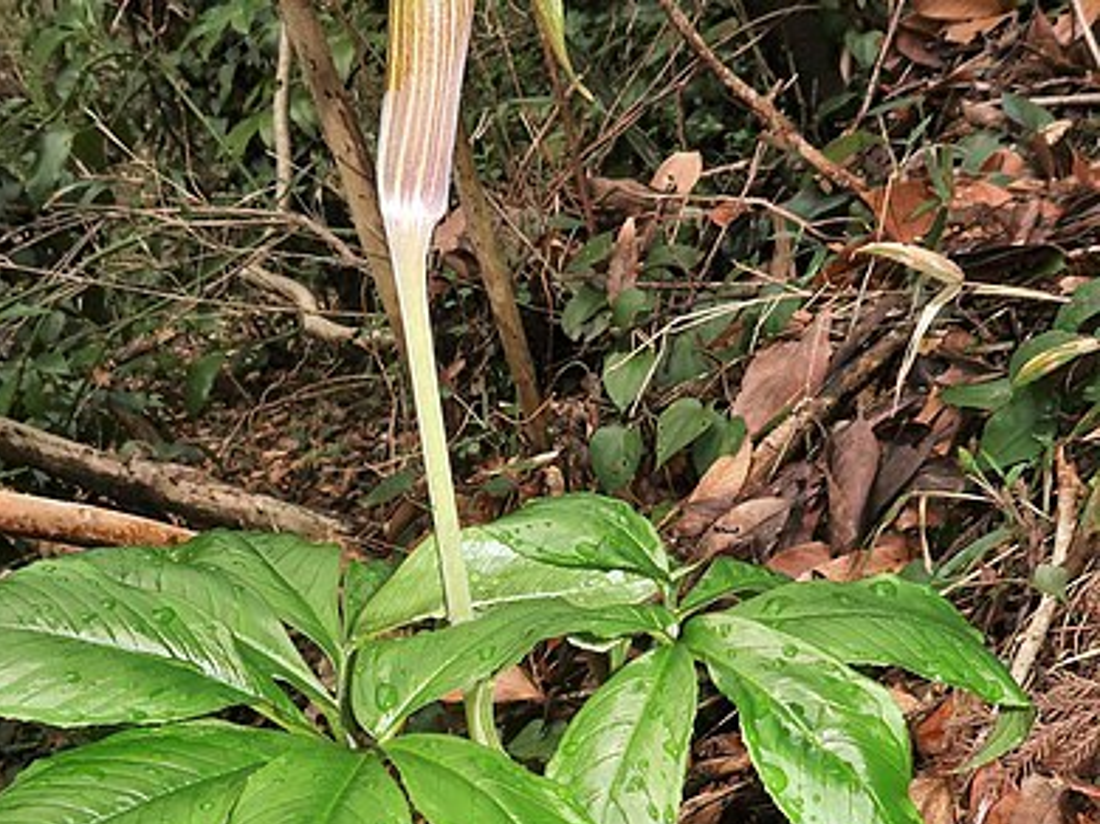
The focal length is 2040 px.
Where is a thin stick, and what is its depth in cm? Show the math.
Position in the image: (500, 294)
Opposite edges: (458, 128), (542, 450)
Span in the image = √((542 - 458)² + (450 - 128)²) = 333 px
True span ≈ 20.7 cm
Depth = focal length × true span / span in the image = 2040 × 20.7 / 333 = 126.8 cm
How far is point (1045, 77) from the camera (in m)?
1.329
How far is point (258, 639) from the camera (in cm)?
62.3
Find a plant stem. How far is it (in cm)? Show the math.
Position in the image: (430, 407)
Opposite edges: (401, 221), (458, 619)
Span in the image = √((458 - 401)² + (619 - 221)²) = 402 px
True span ≈ 11.1 cm
Depth = focal length × true span / span in the image = 2040 × 11.1 / 402 = 56.3 cm
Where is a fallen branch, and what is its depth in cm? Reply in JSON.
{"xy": [86, 472], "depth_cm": 130.3}
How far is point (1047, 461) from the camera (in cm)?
102.7
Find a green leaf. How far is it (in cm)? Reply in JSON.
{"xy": [80, 647], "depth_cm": 60.4}
